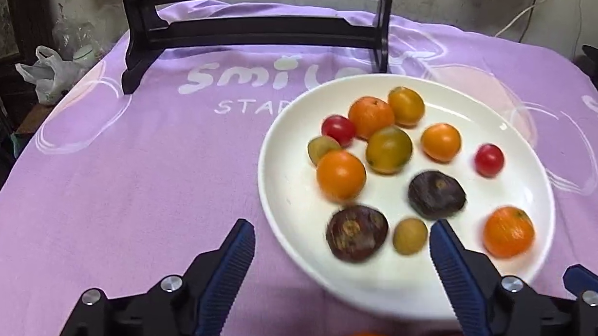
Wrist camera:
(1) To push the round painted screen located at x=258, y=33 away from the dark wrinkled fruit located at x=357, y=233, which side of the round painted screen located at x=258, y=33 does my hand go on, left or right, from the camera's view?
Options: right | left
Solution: right
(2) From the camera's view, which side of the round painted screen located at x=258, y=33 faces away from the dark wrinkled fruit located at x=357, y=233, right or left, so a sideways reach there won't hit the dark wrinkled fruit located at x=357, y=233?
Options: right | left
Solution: left
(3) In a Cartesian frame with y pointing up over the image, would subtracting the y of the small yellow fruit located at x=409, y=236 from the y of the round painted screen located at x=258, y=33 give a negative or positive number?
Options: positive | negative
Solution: positive
